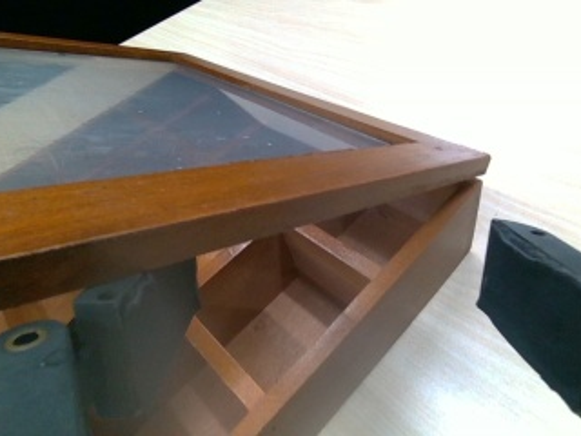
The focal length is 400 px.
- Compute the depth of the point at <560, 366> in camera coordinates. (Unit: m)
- 0.071 m.
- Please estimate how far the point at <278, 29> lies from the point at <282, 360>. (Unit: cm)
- Close to 39.8 cm.
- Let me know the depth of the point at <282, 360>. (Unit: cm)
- Depth: 19.2 cm.
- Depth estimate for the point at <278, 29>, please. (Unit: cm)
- Around 46.4 cm.
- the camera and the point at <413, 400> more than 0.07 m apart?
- Yes
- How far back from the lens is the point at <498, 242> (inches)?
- Somewhere near 3.4 in.
